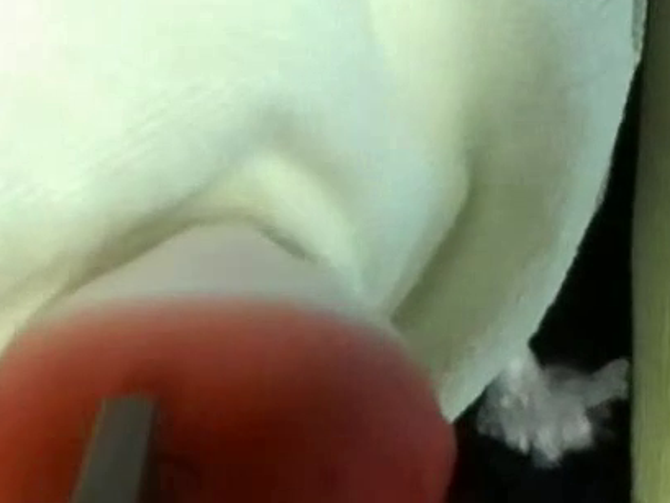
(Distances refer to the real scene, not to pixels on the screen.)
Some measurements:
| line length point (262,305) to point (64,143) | 0.042 m |
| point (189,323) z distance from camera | 0.169 m |
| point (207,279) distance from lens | 0.177 m |
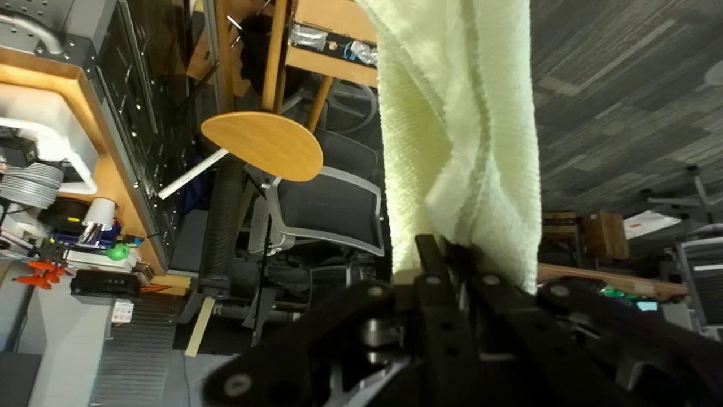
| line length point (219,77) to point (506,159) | 1.812 m |
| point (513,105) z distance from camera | 0.143 m |
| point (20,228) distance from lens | 1.138 m |
